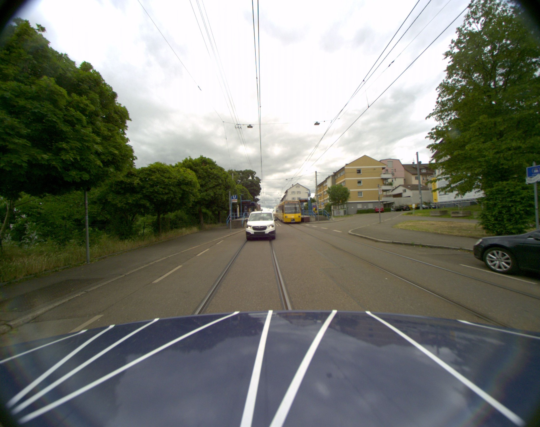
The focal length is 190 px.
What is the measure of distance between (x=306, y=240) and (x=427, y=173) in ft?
245

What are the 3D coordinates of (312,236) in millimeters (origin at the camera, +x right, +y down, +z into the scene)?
(2974, 1497, 13635)

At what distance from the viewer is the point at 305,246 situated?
31.7 feet

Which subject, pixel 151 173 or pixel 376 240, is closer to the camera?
pixel 151 173

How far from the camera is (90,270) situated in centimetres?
634

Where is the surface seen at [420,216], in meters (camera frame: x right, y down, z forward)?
(19.35, 0.17, 24.61)

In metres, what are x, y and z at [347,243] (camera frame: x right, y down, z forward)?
(4.10, 1.50, 10.21)

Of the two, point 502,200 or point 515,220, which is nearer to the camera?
point 515,220

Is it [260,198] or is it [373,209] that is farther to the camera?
[260,198]

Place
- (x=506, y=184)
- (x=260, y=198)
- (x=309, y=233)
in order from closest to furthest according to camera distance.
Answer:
(x=506, y=184), (x=309, y=233), (x=260, y=198)

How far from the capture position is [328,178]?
175 feet

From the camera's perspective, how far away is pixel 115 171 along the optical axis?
538cm

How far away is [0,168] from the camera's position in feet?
11.0

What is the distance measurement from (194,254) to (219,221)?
20189 mm

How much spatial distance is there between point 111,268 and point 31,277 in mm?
1709

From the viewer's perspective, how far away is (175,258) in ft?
25.6

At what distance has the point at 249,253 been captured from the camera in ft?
26.6

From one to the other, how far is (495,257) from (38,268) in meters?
12.3

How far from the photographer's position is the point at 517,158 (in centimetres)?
792

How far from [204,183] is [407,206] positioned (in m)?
47.5

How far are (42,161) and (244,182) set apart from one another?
2147 inches

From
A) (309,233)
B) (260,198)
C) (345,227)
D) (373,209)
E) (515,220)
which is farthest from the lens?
(260,198)

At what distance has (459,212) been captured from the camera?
20735 mm
